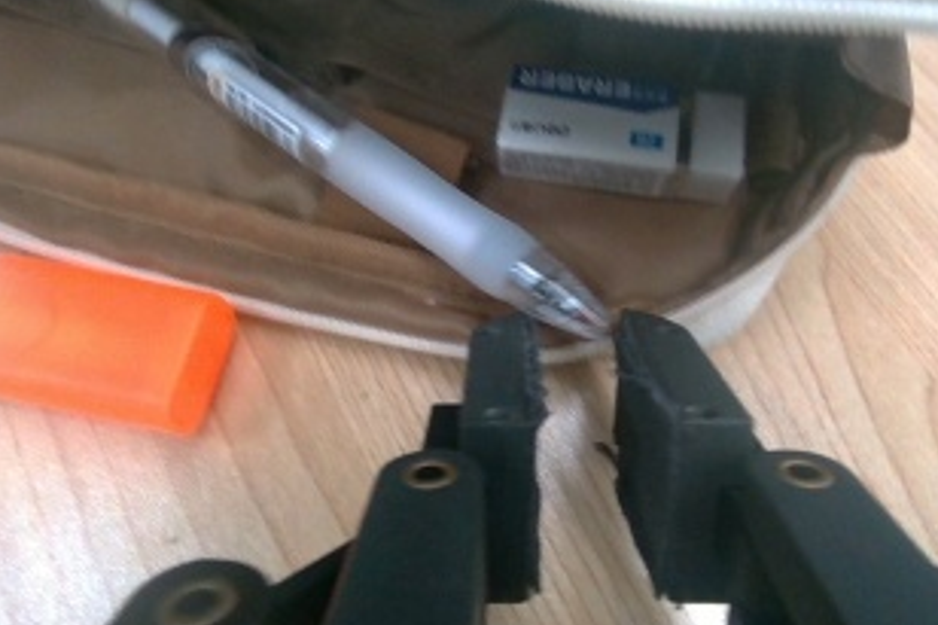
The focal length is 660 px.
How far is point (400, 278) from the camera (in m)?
0.119
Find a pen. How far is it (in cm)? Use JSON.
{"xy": [482, 245], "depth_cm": 9.6}
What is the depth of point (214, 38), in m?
0.125
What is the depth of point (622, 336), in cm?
9.2
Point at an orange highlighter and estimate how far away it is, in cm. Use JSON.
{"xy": [4, 324], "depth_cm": 10.9}
